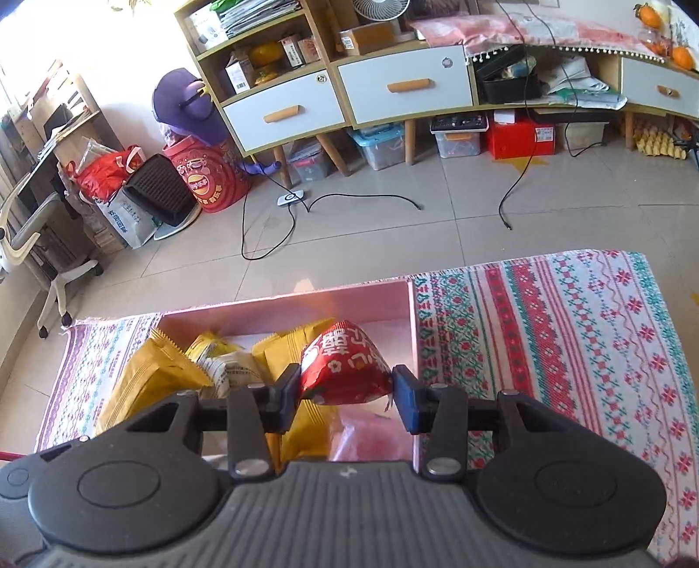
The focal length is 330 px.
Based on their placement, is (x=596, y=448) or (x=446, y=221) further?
(x=446, y=221)

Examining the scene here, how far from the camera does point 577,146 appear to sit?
31.98 inches

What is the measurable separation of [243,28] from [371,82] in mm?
416

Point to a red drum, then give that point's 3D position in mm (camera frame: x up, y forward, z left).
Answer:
(205, 179), at (459, 1128, 550)

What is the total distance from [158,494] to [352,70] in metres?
0.981

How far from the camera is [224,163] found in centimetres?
113.3

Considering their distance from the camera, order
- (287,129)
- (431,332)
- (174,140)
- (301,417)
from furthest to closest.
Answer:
1. (174,140)
2. (287,129)
3. (431,332)
4. (301,417)

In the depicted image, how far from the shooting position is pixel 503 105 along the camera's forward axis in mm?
765

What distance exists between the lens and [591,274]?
0.738 feet

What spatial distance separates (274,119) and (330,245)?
1.488 feet

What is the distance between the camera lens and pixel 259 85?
81.5cm

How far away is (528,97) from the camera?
71.5cm

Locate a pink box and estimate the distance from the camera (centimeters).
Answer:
[284,315], 27.1 centimeters

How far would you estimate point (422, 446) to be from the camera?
154mm

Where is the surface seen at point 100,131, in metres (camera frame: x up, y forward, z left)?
(0.833, 1.117, 1.236)

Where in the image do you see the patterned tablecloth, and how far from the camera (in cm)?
(546, 341), 20.9 cm

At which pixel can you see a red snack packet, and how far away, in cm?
(343,365), 12.1 cm

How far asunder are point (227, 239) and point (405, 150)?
2.236 feet

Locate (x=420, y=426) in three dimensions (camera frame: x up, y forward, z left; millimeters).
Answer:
(-39, 90, -22)

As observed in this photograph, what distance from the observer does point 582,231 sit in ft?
2.150

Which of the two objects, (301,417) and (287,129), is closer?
(301,417)
